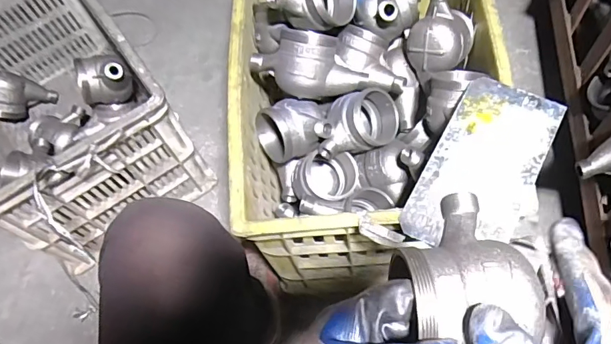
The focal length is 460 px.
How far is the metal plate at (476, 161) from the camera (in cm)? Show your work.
Opposite edges: (490, 78), (428, 245)
Real size: about 21.0 cm
Size in the image = sqrt((490 - 428)^2 + (245 - 78)^2) = 178 px
Distance = focal length * real size / size in the image = 460 * 21.0 / 178 = 54.3 cm
